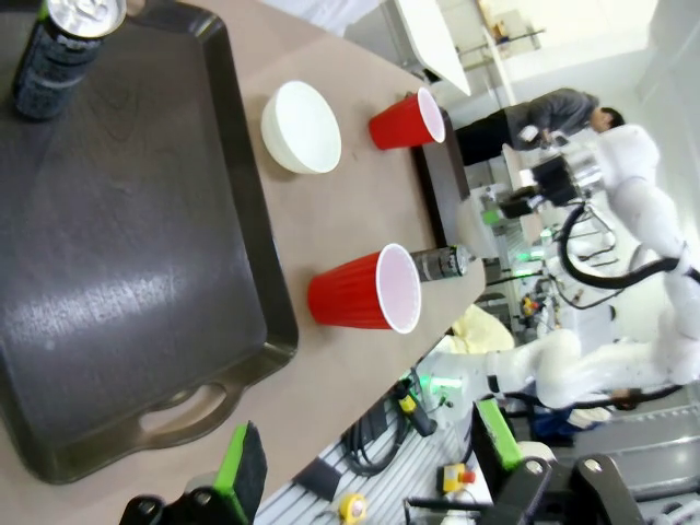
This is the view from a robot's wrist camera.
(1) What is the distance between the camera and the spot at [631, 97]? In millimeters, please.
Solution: 3725 millimeters
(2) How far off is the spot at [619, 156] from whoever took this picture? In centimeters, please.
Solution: 54.2 centimeters
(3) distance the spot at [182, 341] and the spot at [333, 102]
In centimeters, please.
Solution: 43.0 centimeters
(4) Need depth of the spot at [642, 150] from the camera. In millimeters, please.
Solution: 521 millimeters
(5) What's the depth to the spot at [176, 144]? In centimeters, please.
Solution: 32.9 centimeters
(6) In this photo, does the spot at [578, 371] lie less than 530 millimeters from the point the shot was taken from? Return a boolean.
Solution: False
